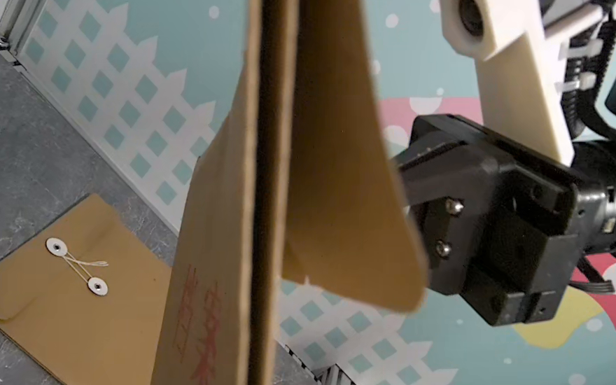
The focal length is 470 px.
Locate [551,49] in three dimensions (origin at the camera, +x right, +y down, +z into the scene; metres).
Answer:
(0.095, -0.051, 0.216)

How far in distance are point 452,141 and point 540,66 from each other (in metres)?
0.041

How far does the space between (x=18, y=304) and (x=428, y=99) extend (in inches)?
20.94

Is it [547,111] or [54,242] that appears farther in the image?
[54,242]

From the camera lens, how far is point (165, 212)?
29.28 inches

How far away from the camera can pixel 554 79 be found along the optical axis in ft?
0.722

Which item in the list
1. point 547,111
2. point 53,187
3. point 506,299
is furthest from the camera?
point 53,187

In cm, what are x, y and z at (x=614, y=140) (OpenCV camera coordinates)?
(14.5, -2.1, 26.0)

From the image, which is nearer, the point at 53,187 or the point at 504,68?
the point at 504,68

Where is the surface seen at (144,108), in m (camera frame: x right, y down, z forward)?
(-0.248, -0.117, 0.696)

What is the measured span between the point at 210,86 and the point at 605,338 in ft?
2.112

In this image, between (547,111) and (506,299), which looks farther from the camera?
(506,299)

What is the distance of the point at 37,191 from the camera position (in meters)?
0.533

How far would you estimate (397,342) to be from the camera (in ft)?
2.455

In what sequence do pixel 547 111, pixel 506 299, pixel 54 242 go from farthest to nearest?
pixel 54 242
pixel 506 299
pixel 547 111

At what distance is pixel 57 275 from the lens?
47.3 cm

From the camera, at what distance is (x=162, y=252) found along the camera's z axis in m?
0.659

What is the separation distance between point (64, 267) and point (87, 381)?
130 mm

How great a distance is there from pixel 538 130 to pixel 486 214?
3.9 cm

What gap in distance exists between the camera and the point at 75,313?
461 millimetres

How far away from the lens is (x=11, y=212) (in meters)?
0.480

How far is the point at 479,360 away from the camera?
741 millimetres

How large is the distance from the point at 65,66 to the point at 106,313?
388 mm
